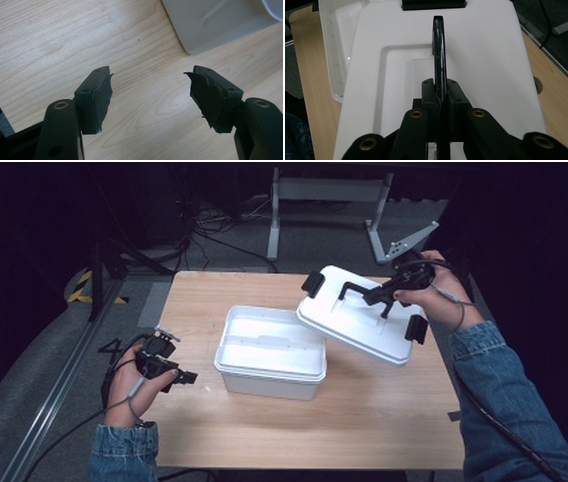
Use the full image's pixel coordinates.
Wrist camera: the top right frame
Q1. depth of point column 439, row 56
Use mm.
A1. 94 millimetres.

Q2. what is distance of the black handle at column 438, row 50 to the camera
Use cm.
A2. 9.5 centimetres.

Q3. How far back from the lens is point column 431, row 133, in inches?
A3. 3.0 inches.

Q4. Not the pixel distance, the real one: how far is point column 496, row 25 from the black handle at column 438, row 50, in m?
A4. 0.123 metres.

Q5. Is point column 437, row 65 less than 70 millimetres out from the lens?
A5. No.

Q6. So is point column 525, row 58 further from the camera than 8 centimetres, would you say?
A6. Yes.

